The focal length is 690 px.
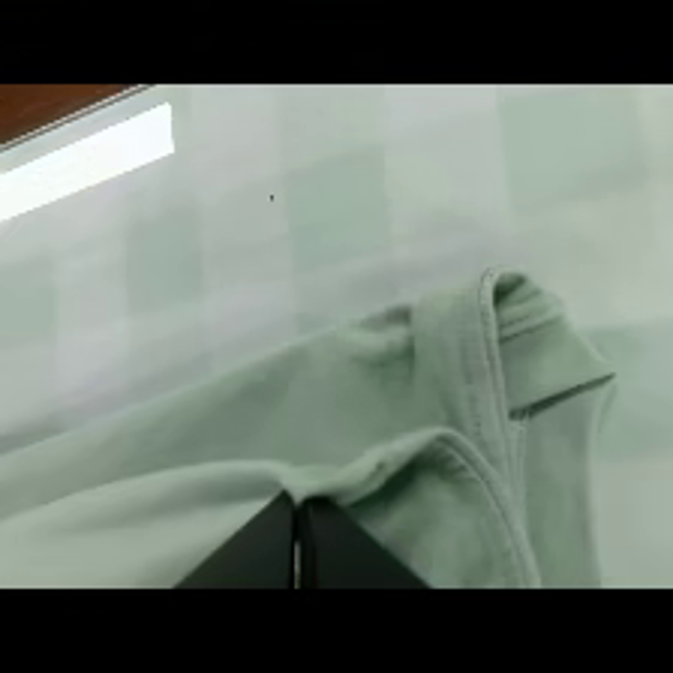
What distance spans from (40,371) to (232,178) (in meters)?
0.12

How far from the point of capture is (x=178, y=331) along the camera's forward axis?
0.28m

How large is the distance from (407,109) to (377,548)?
6.37 inches

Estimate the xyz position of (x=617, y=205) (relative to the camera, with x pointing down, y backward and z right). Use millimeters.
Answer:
(-51, -207, 98)

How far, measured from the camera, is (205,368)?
10.64 inches

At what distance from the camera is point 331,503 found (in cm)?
18.4

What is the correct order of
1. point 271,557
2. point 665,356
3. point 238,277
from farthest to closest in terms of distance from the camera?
point 238,277 > point 665,356 > point 271,557

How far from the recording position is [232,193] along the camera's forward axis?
273mm

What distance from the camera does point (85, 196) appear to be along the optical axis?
12.22 inches

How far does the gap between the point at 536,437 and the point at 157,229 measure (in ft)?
0.57

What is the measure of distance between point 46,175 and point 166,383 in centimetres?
12.4

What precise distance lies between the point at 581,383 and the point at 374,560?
0.10 m

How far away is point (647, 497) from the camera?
19.7 cm

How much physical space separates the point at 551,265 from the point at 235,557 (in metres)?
0.14

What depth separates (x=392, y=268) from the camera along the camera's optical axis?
0.24 meters

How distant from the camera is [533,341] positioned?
20.5 cm

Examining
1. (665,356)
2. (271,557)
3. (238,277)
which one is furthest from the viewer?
(238,277)

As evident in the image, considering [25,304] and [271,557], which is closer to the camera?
[271,557]

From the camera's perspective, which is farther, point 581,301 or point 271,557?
point 581,301

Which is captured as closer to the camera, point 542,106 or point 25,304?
point 542,106

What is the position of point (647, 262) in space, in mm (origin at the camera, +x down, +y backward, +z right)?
(-32, -201, 104)

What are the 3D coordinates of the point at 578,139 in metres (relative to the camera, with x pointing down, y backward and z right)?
(-0.073, -0.215, 0.089)

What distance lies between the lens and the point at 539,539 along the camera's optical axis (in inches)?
7.94
